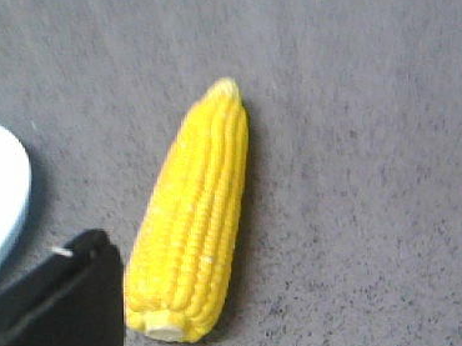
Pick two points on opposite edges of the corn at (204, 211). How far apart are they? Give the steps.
True size ≈ 4.9 cm
Edge pixels: (150, 200), (239, 218)
Size in the image = √((239 - 150)² + (218 - 200)²) = 91 px
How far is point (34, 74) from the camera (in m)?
0.501
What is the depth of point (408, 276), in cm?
32.9
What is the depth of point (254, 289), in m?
0.332
